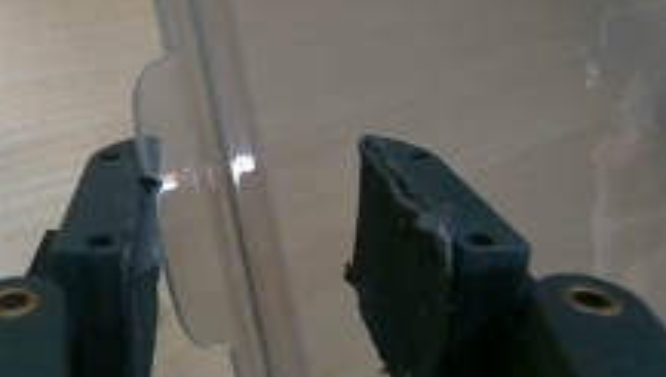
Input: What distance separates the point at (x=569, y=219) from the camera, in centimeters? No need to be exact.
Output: Close to 24 centimeters.
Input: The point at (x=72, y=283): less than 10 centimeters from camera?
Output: yes
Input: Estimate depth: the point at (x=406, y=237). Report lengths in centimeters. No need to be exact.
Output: Maybe 8 centimeters.
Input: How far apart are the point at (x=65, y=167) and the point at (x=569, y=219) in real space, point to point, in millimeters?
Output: It's about 167 millimeters.
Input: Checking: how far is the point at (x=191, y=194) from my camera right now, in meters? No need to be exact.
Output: Close to 0.10 meters.
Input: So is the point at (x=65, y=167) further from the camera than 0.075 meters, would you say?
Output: yes
